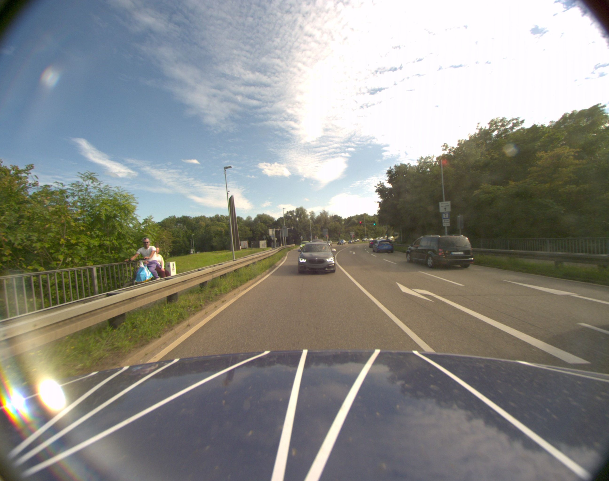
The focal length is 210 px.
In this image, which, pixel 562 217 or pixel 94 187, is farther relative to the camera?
pixel 562 217

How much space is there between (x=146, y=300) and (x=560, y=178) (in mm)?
19998

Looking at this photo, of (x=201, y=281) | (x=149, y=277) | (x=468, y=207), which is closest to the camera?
(x=201, y=281)

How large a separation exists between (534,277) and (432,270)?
3.42m

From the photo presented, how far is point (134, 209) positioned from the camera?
21.4ft

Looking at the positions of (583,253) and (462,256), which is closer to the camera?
(462,256)

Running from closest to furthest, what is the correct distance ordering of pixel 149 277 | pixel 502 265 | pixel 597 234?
pixel 149 277
pixel 502 265
pixel 597 234

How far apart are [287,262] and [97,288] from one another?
11106 millimetres

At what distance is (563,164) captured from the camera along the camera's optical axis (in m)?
12.3

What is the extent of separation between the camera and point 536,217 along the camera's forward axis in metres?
12.1

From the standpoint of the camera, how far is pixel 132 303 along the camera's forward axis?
3.32 metres

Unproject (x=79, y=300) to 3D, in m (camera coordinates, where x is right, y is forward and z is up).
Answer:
(-6.06, 5.74, -1.53)

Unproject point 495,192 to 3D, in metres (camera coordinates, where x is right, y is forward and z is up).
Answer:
(12.11, 13.64, 3.25)

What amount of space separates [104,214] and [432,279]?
11.3m

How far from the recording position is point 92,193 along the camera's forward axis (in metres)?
6.74

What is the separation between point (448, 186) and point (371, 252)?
985 cm

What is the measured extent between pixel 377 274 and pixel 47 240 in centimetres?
1154

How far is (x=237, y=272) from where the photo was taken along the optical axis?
7.81 meters

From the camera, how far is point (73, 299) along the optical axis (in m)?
5.27

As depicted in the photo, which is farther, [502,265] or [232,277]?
[502,265]

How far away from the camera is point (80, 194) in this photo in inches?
255

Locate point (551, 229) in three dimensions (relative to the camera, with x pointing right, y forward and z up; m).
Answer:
(15.37, 13.39, 0.86)

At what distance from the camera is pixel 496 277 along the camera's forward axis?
27.5 feet
